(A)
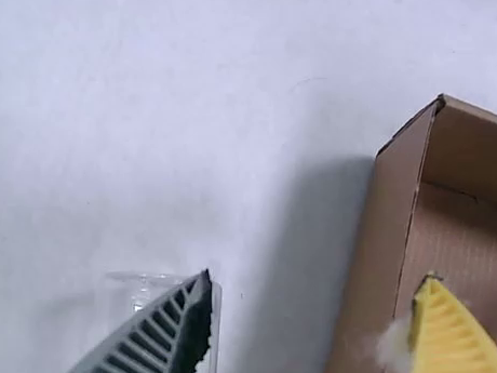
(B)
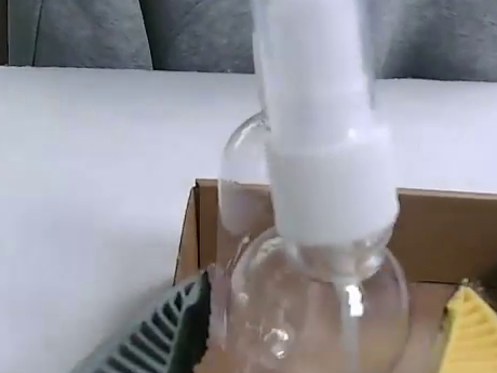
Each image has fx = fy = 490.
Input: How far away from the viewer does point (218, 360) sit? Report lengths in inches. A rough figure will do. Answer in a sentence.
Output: The camera is 8 inches from point (218, 360).
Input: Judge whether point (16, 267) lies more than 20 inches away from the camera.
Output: No.
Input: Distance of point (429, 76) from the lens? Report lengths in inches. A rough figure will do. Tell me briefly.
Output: Depth: 17 inches.
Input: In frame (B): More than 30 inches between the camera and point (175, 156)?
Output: No.
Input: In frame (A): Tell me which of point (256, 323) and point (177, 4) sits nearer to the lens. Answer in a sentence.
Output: It looks like point (256, 323) is nearer.
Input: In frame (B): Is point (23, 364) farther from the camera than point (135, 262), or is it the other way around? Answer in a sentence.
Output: Point (135, 262) is further away.
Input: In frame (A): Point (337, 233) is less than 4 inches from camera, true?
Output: No.
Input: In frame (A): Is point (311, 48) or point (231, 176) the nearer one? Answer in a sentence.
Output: The closer one is point (231, 176).
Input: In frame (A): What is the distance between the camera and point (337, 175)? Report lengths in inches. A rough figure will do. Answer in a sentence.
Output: The depth is 9 inches.
